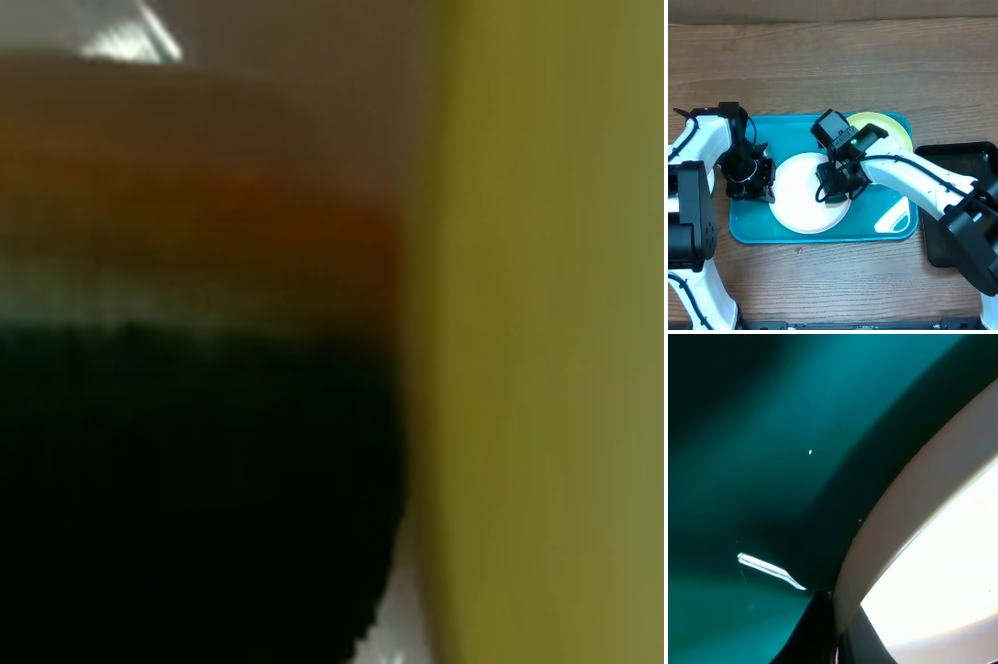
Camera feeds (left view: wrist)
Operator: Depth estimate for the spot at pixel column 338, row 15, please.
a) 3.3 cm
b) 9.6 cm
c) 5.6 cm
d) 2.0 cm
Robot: b
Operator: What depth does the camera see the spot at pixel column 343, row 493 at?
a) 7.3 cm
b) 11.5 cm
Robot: a
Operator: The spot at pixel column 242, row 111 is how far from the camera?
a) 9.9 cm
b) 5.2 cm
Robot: a
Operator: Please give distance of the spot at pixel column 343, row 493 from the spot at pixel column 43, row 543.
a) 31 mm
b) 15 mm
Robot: b
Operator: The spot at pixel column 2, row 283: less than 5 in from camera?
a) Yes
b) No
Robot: a
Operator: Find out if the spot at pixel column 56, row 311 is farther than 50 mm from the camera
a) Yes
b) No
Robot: a
